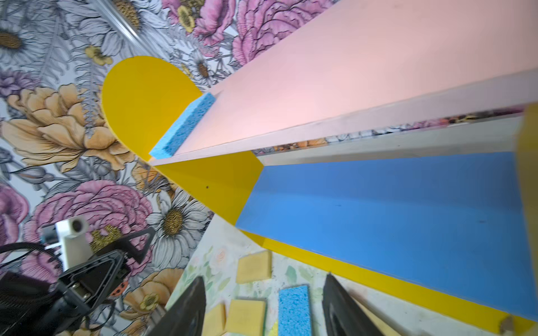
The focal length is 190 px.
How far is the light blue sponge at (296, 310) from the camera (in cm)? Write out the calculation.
True size ≈ 7.4 cm
Edges: (278, 310), (310, 310)
Size in the image = 310 - 278 = 32 px
Distance from the camera = focal length · true size / size in the image = 190 · 7.4 / 32 = 43.9 cm
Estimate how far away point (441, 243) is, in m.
0.251
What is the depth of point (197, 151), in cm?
21.9
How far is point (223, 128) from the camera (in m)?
0.207
